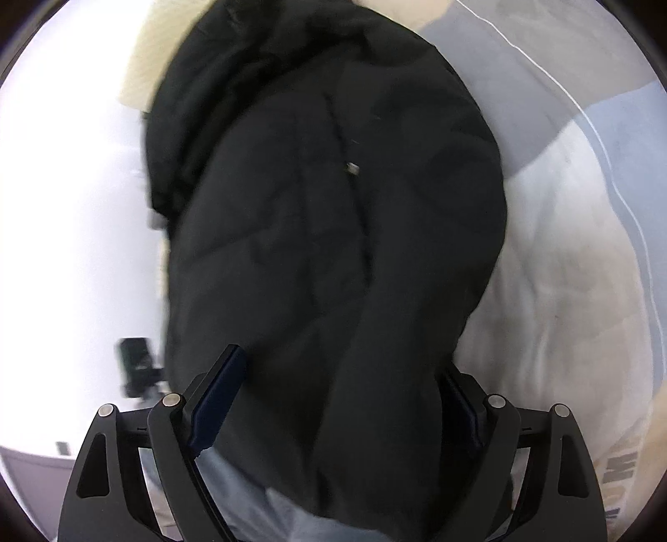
(1) Give me the direct distance from the spot at pixel 211,411 to the spot at pixel 221,98. Use cm. Just the number.
Solution: 28.7
(2) Straight-line distance, the spot at pixel 203,404 to the spot at pixel 391,408 in cm? Just the number.
Solution: 6.5
(3) how far away is the spot at pixel 535,285 from the camera in this shot
Use cm. Just the number.
Solution: 8.9
(4) In this picture, how far from the camera is the spot at pixel 474,234 in cm? Just the number.
Solution: 9.2
